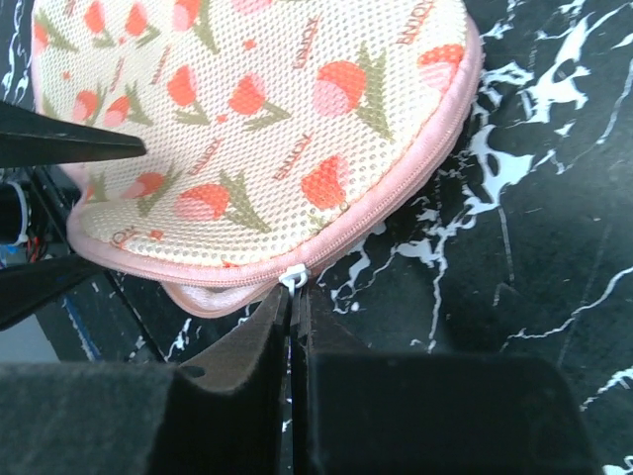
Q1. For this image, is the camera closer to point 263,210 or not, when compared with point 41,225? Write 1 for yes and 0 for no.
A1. 1

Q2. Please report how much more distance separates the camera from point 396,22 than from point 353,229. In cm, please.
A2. approx. 2.3cm

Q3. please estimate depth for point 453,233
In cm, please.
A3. approx. 19.0cm

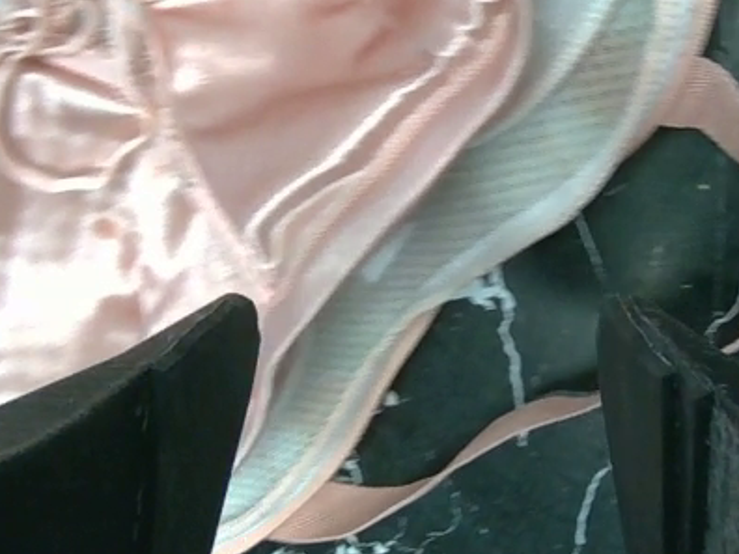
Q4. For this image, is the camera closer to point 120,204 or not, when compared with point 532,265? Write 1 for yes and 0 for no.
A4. 0

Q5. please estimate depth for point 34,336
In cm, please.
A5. approx. 27.0cm

